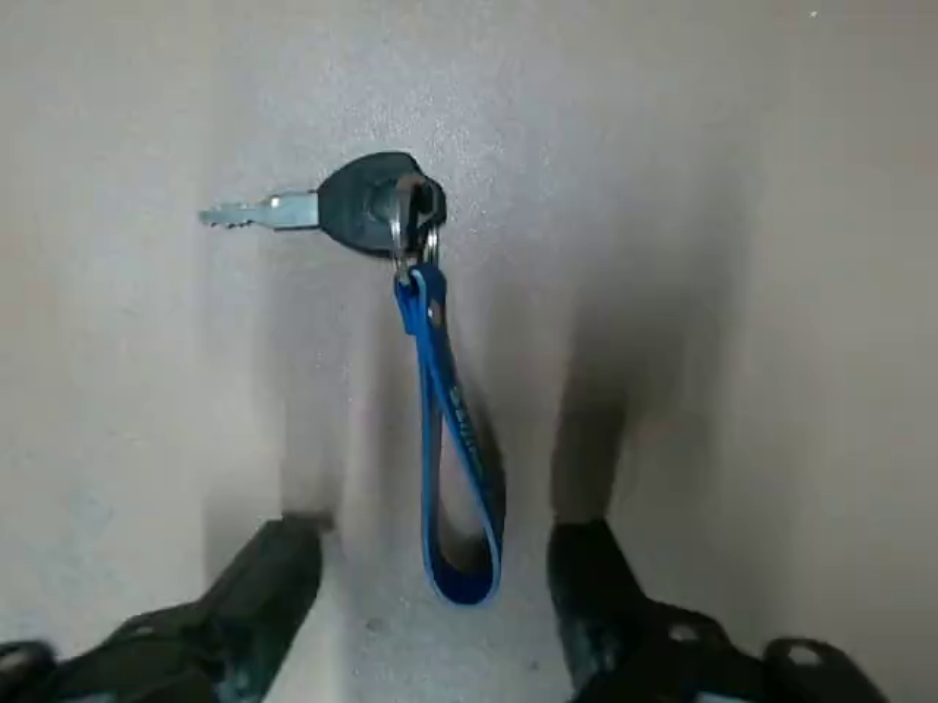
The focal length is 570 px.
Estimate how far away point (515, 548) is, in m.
0.17
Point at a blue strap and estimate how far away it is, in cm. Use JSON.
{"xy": [421, 299], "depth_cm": 14.8}
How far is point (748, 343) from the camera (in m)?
0.16
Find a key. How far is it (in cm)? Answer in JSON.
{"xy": [353, 201], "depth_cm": 15.0}
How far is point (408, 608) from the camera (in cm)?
17.3
